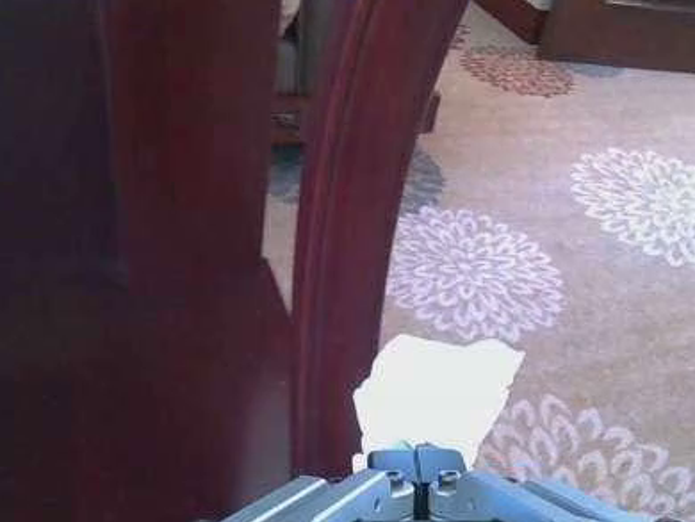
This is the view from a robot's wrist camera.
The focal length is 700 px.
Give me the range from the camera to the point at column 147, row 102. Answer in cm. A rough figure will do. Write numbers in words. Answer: seventy-seven centimetres
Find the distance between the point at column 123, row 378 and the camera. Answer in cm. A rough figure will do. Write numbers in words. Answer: seventy-nine centimetres
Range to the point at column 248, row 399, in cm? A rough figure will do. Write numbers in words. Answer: seventy-nine centimetres
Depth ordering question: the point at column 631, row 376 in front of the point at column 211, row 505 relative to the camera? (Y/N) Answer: N
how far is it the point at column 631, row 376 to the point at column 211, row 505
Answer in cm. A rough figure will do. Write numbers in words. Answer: sixty-three centimetres
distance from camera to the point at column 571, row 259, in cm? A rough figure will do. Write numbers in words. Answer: one hundred twenty centimetres
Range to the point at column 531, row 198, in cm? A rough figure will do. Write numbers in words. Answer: one hundred thirty-four centimetres
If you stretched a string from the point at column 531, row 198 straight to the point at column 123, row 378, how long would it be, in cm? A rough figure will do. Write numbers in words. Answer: eighty-six centimetres
